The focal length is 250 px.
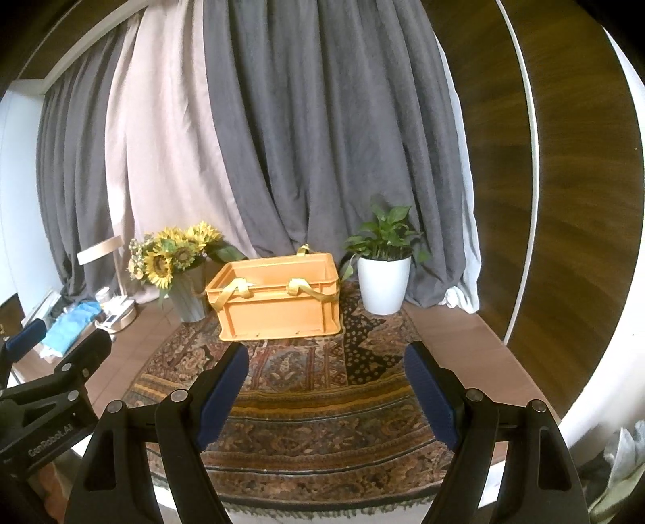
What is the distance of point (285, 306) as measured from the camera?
1.734 ft

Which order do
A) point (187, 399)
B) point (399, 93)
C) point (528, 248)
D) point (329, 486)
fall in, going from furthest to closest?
point (399, 93)
point (528, 248)
point (329, 486)
point (187, 399)

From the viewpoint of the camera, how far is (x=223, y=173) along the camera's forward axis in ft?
2.298

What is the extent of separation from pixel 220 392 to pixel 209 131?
0.816 meters

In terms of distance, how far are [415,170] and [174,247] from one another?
0.619 meters

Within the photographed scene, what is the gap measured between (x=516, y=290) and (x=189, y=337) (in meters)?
0.799

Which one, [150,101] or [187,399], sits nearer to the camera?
[187,399]

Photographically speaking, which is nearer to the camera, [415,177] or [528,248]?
[528,248]

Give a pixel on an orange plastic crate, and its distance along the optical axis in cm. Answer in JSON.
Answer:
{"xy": [278, 310], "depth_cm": 53.4}

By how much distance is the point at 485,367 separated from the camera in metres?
0.409

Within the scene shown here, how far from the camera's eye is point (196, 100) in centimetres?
56.0

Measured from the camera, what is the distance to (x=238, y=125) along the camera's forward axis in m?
0.553

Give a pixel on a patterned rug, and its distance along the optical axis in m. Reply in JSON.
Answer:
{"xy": [306, 403], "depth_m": 0.386}

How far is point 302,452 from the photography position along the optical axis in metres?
0.295

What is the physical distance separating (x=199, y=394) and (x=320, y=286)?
437 mm

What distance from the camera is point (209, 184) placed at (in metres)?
0.657

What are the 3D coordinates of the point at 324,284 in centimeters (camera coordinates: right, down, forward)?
(-0.4, 1.6, 51.0)

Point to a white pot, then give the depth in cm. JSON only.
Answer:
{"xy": [383, 274], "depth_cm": 57.7}

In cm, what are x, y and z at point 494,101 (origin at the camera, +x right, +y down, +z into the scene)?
(38.2, -39.8, 35.6)

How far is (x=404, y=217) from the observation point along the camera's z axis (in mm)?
593
